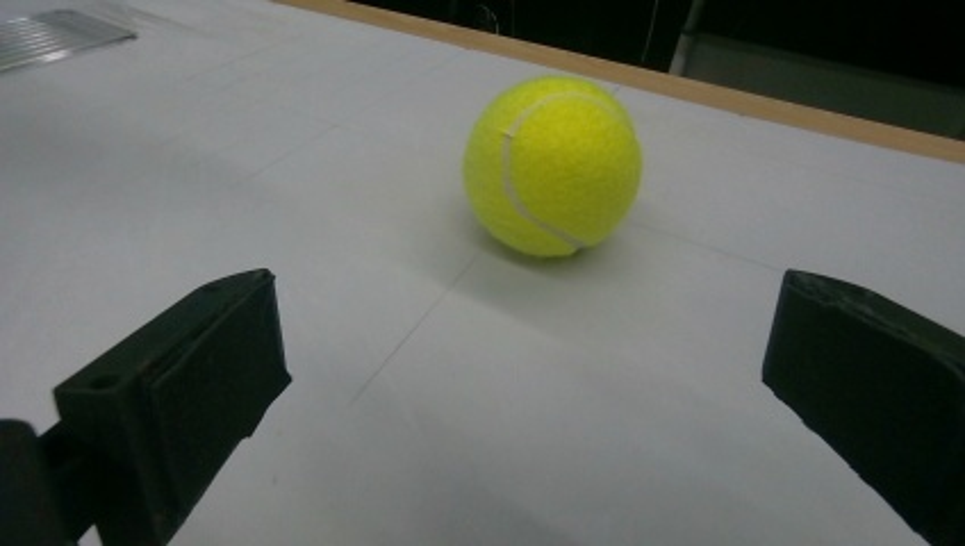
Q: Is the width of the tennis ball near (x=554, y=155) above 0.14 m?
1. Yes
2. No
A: 2.
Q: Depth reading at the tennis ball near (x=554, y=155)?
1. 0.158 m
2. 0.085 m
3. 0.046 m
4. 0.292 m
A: 1.
